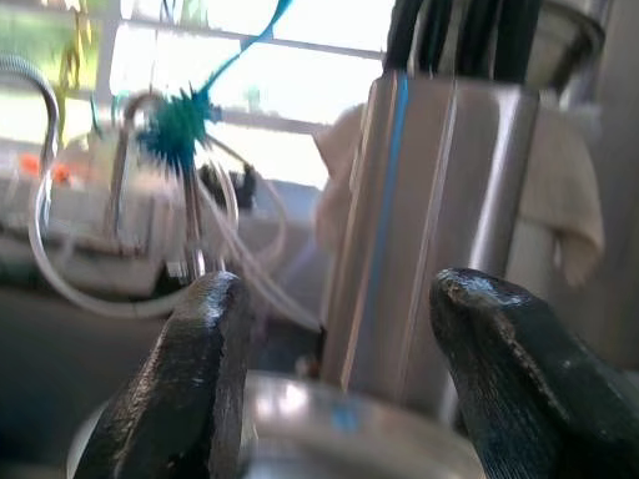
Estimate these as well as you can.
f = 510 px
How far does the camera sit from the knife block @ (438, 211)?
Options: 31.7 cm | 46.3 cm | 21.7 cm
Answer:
31.7 cm
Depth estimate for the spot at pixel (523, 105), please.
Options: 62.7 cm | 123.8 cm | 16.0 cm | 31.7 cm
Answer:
31.7 cm
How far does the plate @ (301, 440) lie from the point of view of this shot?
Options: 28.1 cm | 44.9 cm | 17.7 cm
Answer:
28.1 cm
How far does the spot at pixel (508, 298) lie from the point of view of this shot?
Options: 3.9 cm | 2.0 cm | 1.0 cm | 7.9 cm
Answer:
7.9 cm
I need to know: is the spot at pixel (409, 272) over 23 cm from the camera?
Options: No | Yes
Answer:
Yes
